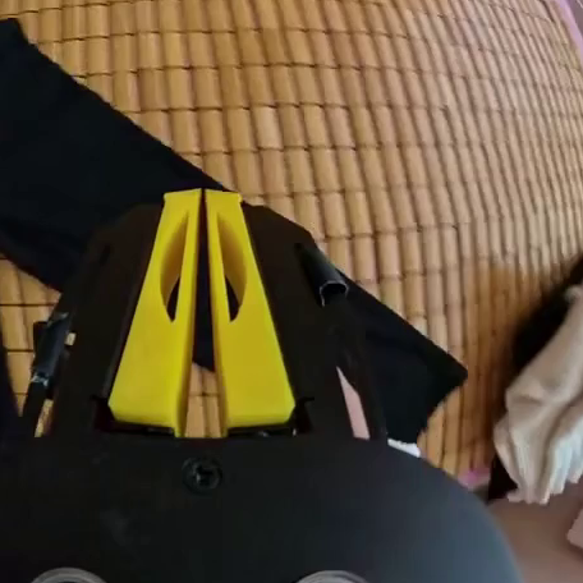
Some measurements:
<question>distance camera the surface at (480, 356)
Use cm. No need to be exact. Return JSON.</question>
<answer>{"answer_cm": 44}</answer>
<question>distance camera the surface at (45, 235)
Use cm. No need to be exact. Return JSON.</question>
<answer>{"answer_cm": 27}</answer>
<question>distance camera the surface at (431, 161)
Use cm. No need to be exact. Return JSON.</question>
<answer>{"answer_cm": 38}</answer>
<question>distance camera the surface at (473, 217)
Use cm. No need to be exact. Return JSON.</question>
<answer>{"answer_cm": 41}</answer>
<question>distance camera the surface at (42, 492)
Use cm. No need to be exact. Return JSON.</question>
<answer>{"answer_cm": 4}</answer>
